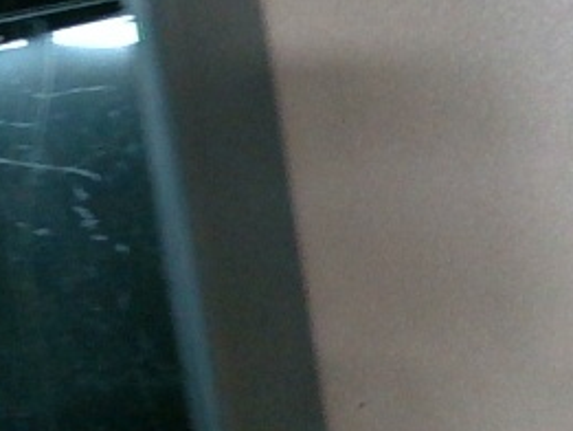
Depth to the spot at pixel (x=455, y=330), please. 218 millimeters.
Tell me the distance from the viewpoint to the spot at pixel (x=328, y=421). 228 millimeters.
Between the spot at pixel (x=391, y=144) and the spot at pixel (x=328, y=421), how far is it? 75 millimeters.
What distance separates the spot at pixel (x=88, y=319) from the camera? 230 millimeters.
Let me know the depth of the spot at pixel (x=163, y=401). 229 millimeters.
